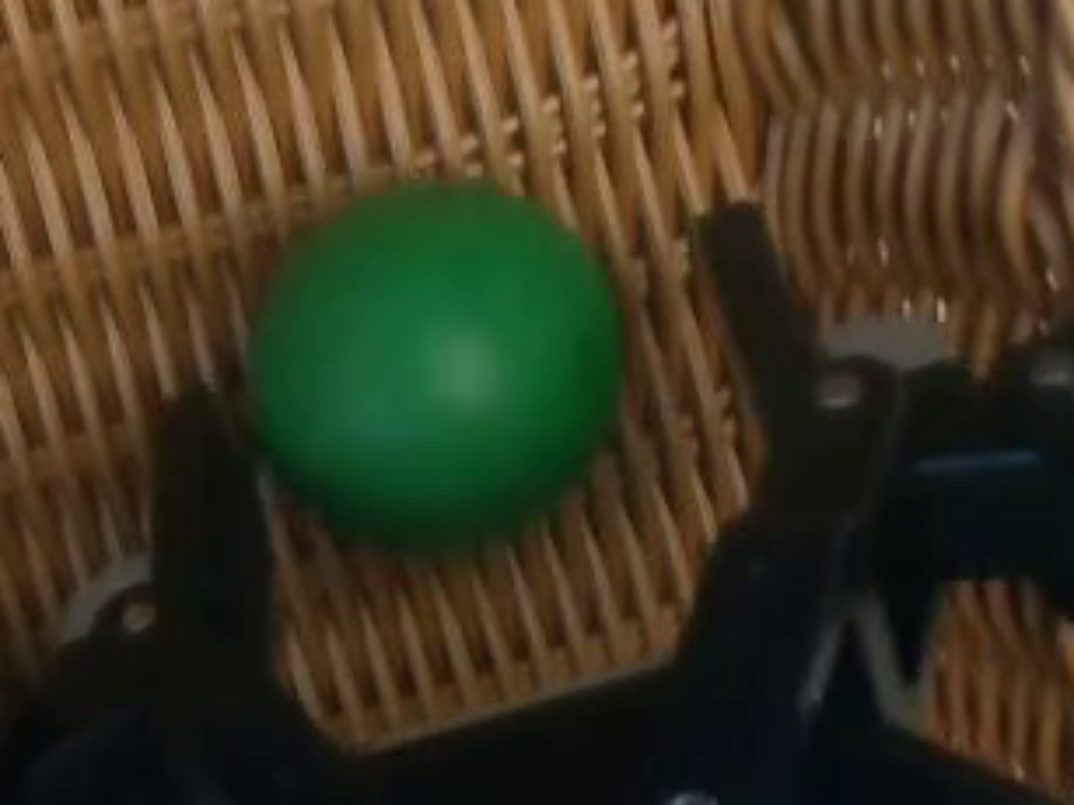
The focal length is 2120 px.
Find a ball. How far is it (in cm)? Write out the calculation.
Position in the image: (435, 369)
Edge pixels: (246, 367), (620, 367)
Size in pixels = 620 - 246 = 374 px
Real size ≈ 4.4 cm
Depth = focal length · real size / size in pixels = 2120 · 4.4 / 374 = 24.9 cm
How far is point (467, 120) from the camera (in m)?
0.269
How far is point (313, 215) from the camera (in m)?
0.272
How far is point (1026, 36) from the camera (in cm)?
22.7
